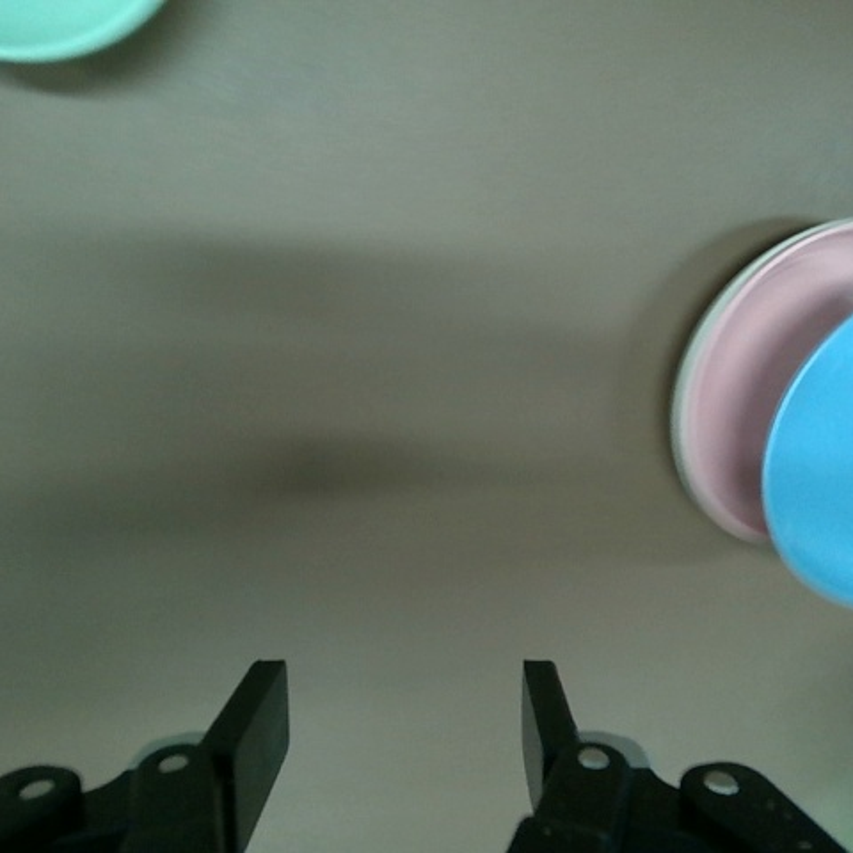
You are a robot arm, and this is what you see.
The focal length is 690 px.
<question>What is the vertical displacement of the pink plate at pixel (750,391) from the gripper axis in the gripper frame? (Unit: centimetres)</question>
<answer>Shift 6.6 centimetres up to line up.</answer>
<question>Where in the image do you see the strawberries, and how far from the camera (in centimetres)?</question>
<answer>I can't find the strawberries in this picture.</answer>
